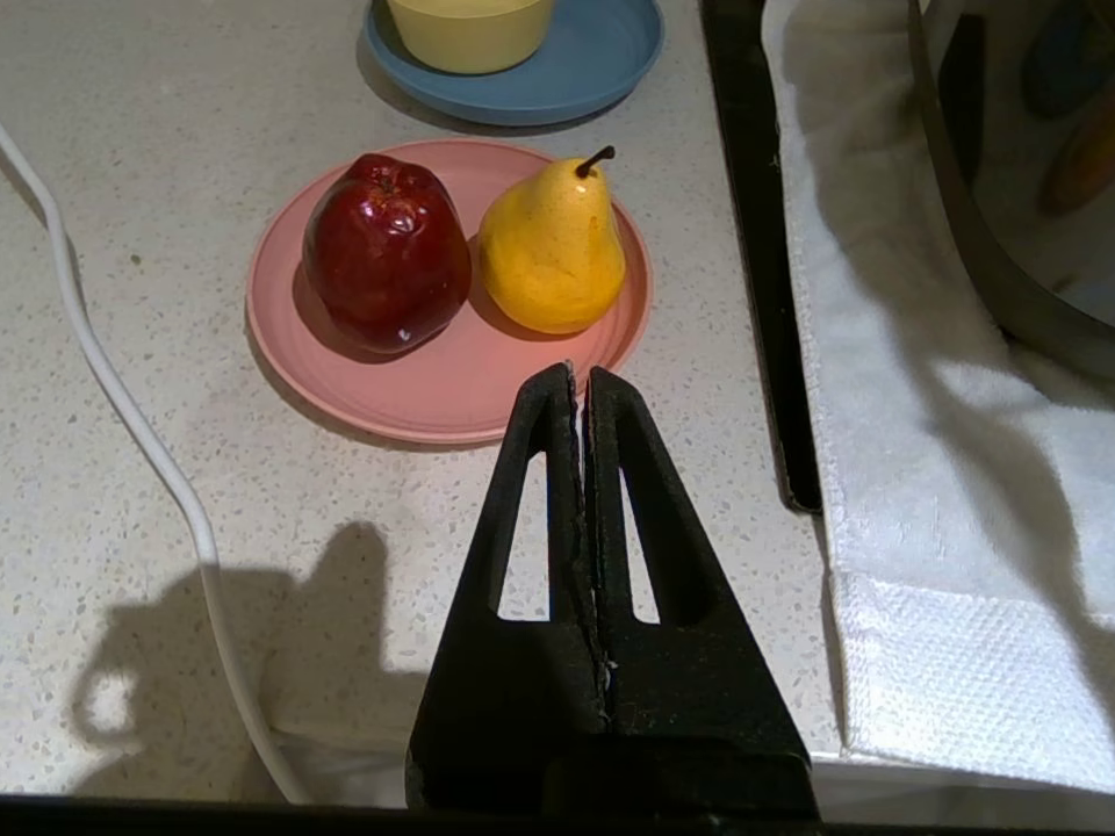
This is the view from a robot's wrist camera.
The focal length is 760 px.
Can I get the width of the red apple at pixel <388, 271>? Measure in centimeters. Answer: 6.9 centimeters.
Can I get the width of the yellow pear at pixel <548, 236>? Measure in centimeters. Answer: 6.5 centimeters.
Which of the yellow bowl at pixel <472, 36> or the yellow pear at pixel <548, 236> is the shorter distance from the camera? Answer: The yellow pear.
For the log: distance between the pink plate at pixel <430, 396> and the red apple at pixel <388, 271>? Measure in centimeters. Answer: 6.9 centimeters.
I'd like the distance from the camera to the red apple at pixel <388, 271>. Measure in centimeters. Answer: 31.7 centimeters.
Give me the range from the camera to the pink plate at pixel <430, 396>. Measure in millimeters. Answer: 363 millimeters.
